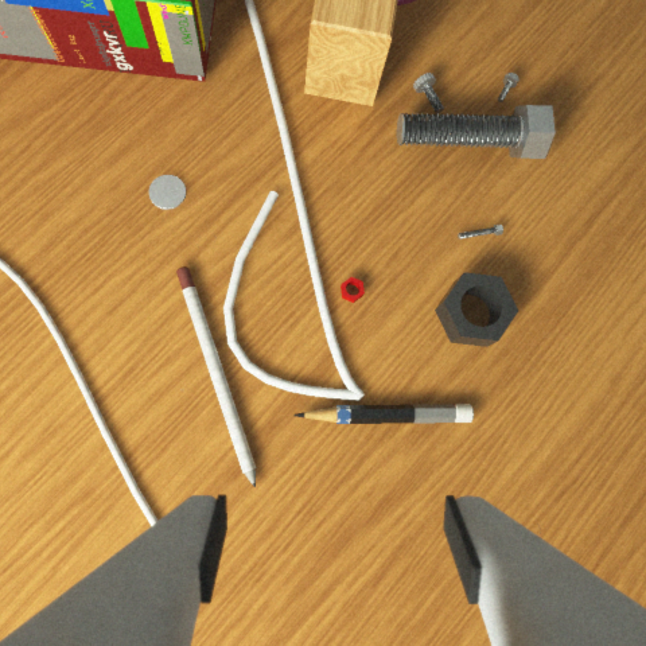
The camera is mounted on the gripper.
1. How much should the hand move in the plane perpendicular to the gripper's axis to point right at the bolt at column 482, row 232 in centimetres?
right: 10.1; up: 2.3
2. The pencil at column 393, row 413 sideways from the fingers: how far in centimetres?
right: 4.1
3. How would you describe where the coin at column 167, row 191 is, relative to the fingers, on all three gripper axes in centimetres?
left: 9.4; up: 4.7; forward: 26.6
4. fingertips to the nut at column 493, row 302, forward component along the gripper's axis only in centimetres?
23.7
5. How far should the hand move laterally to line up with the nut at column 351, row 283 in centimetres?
right: 1.9
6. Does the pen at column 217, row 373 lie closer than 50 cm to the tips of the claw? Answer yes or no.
Yes.
